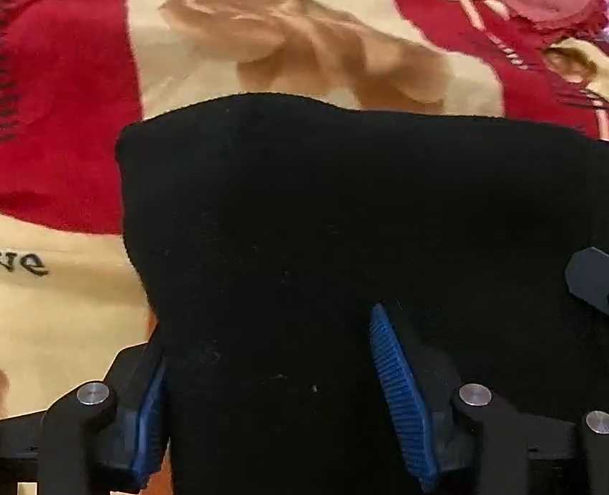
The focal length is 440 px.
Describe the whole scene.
A piece of plain black fabric lies on a colorful printed cloth with red and cream areas. Black gripper parts with blue ridged pads reach in from the bottom of the view, and another dark part shows at the right edge.

Could you check which is nearer to the camera, the point located at (x=381, y=239) or point (x=413, y=83)?
the point located at (x=381, y=239)

How far away from the viewer does point (x=122, y=2) sit?
about 24.5 cm

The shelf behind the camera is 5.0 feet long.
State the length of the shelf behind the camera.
5.0 feet

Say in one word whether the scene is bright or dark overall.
Bright

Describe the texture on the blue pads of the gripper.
Fine parallel ridges

At what distance from the camera does point (x=452, y=210) appear?
about 13.4 cm

Point (x=508, y=214) is further than point (x=110, y=400) by how much?
about 6.2 cm

